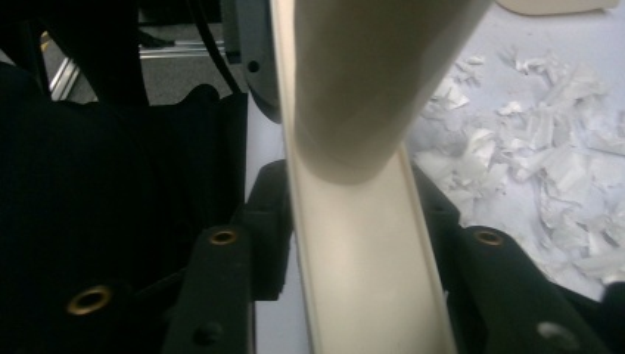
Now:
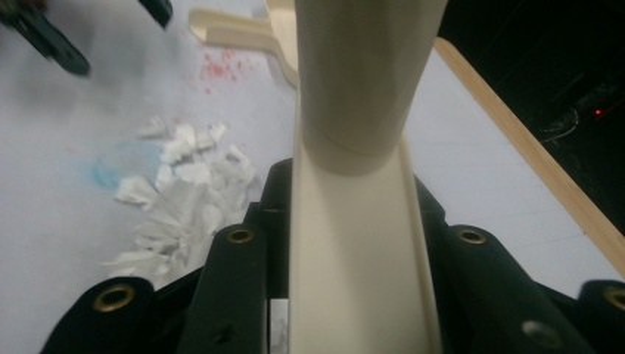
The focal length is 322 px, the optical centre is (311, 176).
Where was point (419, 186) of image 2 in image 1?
on the gripper
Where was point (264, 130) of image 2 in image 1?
[487, 53]
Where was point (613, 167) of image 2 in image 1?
out of view
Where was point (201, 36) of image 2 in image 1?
out of view
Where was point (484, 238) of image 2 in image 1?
on the gripper
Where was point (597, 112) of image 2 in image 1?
out of view
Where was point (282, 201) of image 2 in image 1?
on the gripper
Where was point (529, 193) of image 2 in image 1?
out of view
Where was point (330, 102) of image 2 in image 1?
moved
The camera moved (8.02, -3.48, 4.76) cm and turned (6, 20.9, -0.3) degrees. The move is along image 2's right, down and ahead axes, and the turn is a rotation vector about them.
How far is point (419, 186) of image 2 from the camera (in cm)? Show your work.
Match in image 1: it moves with the camera, so can't triangulate
Depth ≈ 9.0 cm
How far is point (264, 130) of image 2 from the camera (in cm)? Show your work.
Match in image 1: (487, 53)
Lens distortion: small
Corrected for the turn = (487, 53) rotated by (-6, -20.9, 0.3) degrees = (352, 102)
Disparity in x = 352 − 264 = 88 px
Pixels from centre = 352 − 311 = 41 px
Depth = (focal length × move right − pixels from centre × move ahead) ÷ disparity = (322 × 8.02 − 41 × 4.76) ÷ 88 = (2582.44 − 195.16) ÷ 88 = 2387.28 ÷ 88 = 27.1 cm
